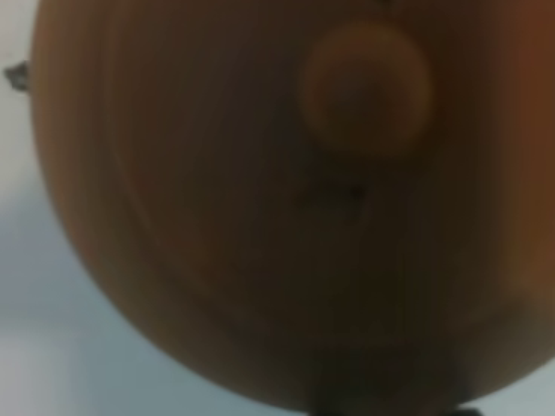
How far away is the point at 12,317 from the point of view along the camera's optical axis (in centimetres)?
21.8

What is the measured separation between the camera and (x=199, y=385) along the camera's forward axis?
0.240 m

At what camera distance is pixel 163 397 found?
236mm

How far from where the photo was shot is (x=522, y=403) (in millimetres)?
294

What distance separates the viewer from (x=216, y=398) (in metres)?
0.243

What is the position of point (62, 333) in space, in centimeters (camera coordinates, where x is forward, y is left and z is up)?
(22.4, 5.1, -3.0)

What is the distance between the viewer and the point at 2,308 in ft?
0.713

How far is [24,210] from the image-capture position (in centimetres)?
21.9

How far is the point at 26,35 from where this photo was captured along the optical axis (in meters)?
0.217

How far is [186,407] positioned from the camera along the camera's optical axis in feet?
0.785
